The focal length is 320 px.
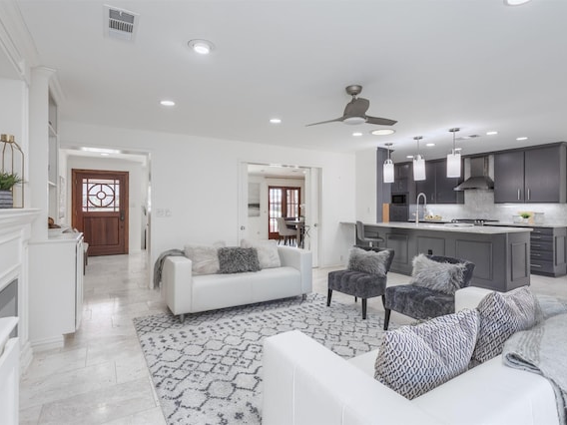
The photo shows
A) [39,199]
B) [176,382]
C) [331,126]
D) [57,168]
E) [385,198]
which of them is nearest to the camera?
[176,382]

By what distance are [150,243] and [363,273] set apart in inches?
121

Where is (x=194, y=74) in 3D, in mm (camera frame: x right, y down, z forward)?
(-752, -1164, 2702)

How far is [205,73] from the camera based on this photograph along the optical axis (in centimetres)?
268

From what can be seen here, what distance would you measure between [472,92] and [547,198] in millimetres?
4057

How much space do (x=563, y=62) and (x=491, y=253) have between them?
2.84 m

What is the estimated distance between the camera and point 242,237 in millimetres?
5362

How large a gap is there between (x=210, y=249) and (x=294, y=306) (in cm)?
124

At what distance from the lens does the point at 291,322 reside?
336cm

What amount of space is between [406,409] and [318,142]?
489 centimetres

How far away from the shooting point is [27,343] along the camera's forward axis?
2.49m

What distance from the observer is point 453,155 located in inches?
182

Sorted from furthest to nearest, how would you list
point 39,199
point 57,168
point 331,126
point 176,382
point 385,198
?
point 385,198 > point 331,126 > point 57,168 > point 39,199 > point 176,382

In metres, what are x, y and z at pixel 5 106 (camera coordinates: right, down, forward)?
(-1.94, -0.74, 2.25)

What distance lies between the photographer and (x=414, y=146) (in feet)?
19.4

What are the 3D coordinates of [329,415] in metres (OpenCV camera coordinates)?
(0.14, 0.62, 0.98)

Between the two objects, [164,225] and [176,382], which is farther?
[164,225]

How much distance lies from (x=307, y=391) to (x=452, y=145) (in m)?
5.89

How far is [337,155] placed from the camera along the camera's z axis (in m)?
6.48

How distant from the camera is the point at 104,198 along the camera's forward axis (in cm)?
800

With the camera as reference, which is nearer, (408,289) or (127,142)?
(408,289)

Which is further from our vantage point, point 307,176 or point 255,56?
point 307,176

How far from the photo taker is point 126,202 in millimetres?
8194
